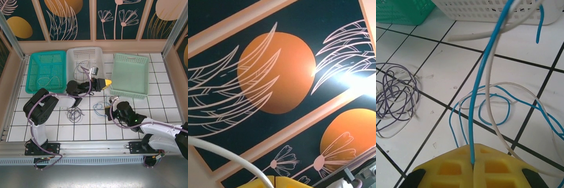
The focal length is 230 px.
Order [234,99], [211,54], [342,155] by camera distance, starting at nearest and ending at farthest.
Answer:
[211,54], [234,99], [342,155]

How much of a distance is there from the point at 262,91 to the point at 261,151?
18.7 cm

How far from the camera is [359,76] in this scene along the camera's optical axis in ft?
2.389

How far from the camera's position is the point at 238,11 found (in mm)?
572

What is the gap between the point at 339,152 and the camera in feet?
2.546

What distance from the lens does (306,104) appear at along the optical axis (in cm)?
69.3

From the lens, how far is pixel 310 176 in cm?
76.2

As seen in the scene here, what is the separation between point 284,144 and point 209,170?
238 millimetres

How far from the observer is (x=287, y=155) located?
713 millimetres

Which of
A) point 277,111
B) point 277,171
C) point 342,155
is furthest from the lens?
point 342,155

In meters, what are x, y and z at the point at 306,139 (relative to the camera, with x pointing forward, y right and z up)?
(0.722, 0.078, -0.147)

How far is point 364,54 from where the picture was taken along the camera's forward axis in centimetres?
71.4

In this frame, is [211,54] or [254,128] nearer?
[211,54]

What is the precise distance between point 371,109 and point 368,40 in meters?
0.228

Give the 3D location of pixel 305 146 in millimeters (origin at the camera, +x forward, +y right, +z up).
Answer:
(727, 75, -168)

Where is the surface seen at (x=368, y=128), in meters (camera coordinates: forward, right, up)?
(0.790, 0.300, -0.119)

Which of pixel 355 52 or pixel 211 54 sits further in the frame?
pixel 355 52

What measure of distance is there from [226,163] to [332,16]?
523 mm

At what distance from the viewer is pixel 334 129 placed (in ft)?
2.452

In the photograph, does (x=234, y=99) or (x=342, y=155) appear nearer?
(x=234, y=99)

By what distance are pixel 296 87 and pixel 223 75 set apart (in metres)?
0.213

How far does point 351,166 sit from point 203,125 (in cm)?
52.0

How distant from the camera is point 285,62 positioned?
0.641 meters
